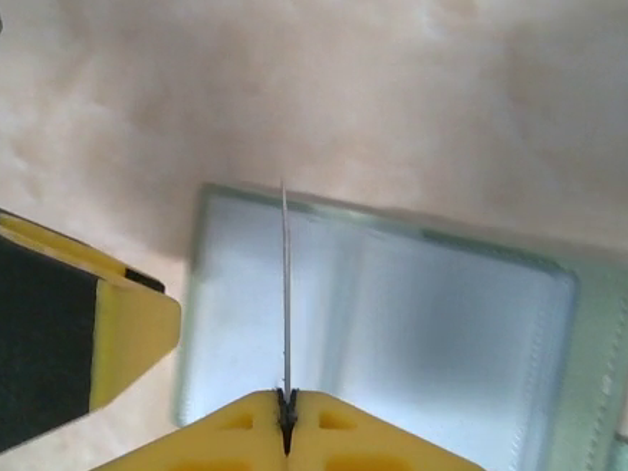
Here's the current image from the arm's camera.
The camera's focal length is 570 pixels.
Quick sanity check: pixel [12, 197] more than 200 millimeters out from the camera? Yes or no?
Yes.
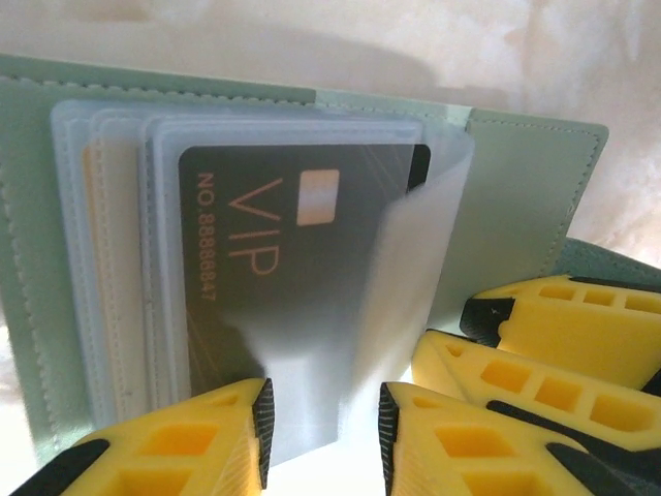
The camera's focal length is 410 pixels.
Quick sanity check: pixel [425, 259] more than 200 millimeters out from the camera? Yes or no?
No.
